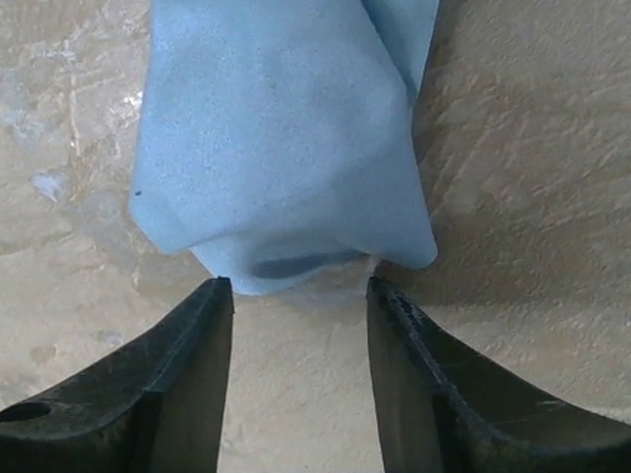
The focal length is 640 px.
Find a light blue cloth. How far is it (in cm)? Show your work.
Position in the image: (300, 76)
Edge pixels: (147, 75), (422, 76)
Size in pixels = sqrt((422 - 147)^2 + (76 - 75)^2) = 275 px
Actual size ≈ 5.0 cm
Distance = focal length * actual size / size in pixels = 640 * 5.0 / 275 = 11.6 cm
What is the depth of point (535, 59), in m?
0.11
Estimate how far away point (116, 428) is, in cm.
6.6
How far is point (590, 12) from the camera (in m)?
0.10
